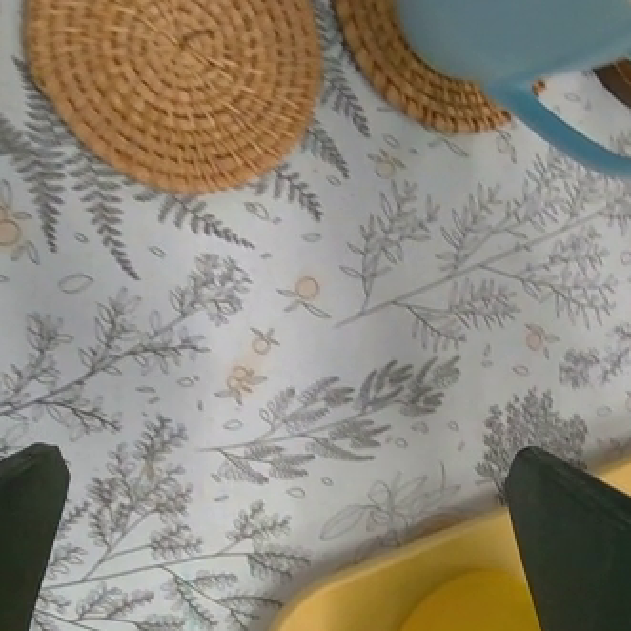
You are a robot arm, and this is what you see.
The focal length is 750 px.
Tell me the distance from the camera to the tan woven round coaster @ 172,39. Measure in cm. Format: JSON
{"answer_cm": 24.5}

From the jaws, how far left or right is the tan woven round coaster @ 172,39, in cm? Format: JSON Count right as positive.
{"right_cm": -3.9}

